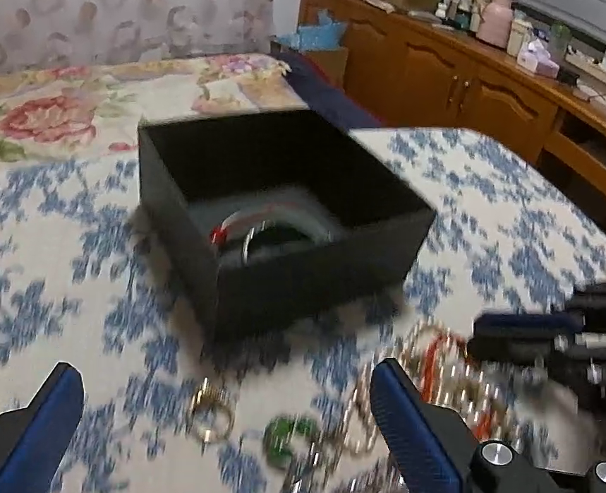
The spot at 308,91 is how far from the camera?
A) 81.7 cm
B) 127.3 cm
B
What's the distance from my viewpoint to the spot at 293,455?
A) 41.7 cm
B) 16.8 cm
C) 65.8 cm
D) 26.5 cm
B
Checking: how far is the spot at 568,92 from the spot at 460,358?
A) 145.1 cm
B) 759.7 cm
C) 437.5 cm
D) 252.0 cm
A
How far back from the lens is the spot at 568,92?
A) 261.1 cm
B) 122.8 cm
B
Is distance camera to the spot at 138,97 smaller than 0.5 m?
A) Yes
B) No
B
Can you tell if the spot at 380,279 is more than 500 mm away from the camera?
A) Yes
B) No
B
